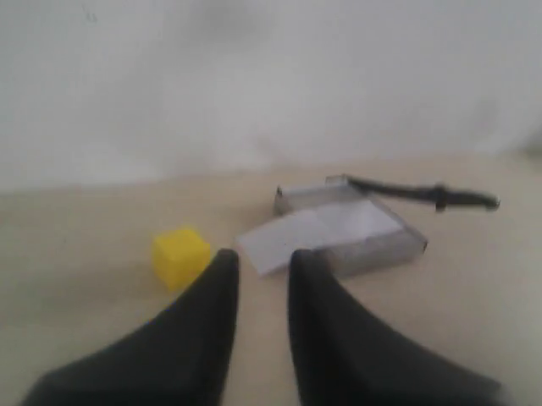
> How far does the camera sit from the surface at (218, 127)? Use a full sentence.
The distance between the camera and the surface at (218, 127) comes out to 825 mm.
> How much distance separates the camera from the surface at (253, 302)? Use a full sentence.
The distance from the camera to the surface at (253, 302) is 582 mm.
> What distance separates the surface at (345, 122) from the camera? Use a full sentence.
The surface at (345, 122) lies at roughly 968 mm from the camera.
